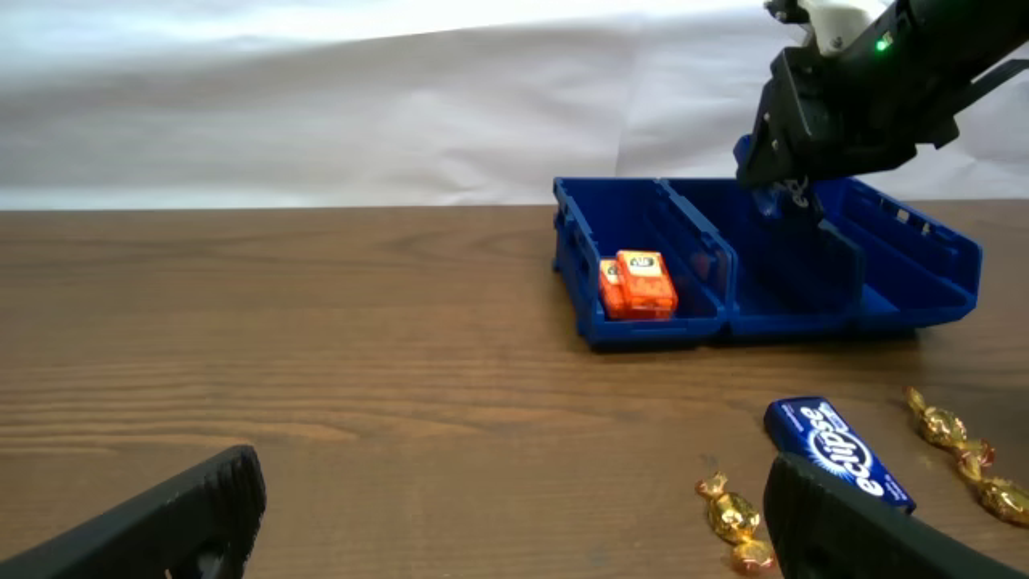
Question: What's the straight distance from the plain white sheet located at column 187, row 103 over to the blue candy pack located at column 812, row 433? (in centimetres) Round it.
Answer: Looks like 61 centimetres.

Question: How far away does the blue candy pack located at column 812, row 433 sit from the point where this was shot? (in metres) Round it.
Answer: 0.30 metres, roughly.

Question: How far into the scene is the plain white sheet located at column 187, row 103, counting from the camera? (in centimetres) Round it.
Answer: The depth is 53 centimetres.

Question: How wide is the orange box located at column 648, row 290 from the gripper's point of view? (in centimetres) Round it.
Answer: Just about 4 centimetres.

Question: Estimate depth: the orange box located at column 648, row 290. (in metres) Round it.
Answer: 0.38 metres from the camera.

